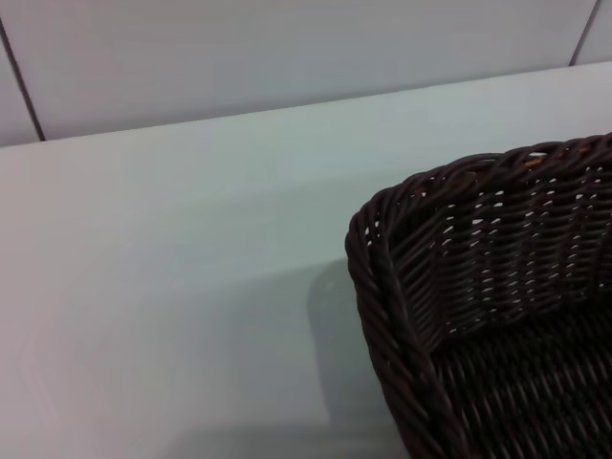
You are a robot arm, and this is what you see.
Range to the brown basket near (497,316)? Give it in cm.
It's about 34.0 cm away.
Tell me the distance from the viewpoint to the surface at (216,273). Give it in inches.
Maybe 14.1 in.
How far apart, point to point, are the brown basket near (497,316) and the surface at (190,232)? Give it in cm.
About 19.6 cm apart.
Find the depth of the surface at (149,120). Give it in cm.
Depth: 45.9 cm.
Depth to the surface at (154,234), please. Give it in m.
Somewhere near 0.378 m.
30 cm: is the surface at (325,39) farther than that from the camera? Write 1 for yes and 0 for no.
1
